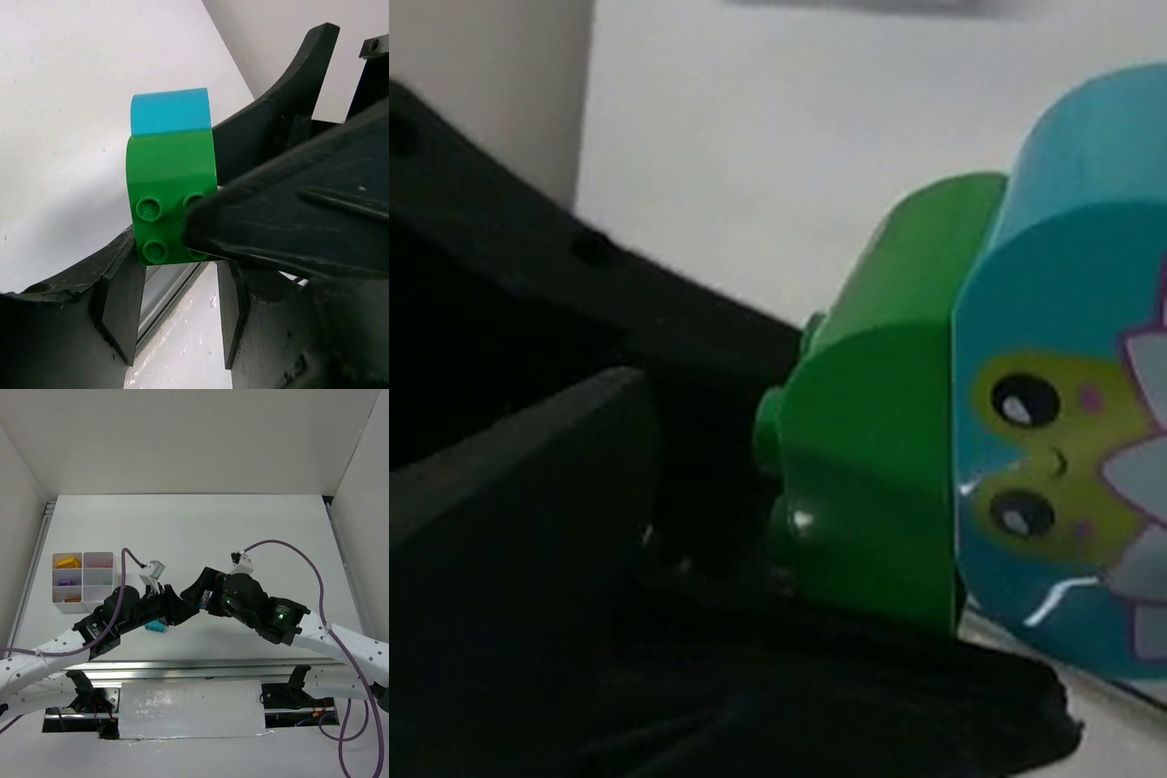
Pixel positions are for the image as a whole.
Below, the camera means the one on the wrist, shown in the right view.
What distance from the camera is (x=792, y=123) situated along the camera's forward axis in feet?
1.82

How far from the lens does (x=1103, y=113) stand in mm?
123

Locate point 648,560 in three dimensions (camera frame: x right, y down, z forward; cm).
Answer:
(-1.4, 2.0, 15.6)

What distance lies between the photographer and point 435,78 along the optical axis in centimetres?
71.5

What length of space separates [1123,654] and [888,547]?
0.094 ft

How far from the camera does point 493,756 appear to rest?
12.2 cm

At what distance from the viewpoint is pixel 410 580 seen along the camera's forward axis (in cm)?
10.7

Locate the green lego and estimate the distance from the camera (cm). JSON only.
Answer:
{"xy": [882, 384], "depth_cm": 13.1}

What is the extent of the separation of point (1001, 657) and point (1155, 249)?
6.0 cm

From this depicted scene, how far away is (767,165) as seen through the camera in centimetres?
57.1

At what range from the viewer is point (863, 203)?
20.38 inches

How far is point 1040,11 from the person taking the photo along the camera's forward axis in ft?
1.41

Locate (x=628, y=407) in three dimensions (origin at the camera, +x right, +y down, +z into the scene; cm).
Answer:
(-1.6, 0.2, 15.0)

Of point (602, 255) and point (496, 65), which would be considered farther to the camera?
point (496, 65)

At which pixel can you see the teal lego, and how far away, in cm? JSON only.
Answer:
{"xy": [1161, 413], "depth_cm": 12.0}

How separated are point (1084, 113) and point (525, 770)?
0.271ft

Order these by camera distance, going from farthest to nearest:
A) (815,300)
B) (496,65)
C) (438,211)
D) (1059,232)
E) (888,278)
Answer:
(496,65) > (815,300) > (438,211) > (888,278) > (1059,232)

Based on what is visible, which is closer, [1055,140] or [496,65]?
[1055,140]
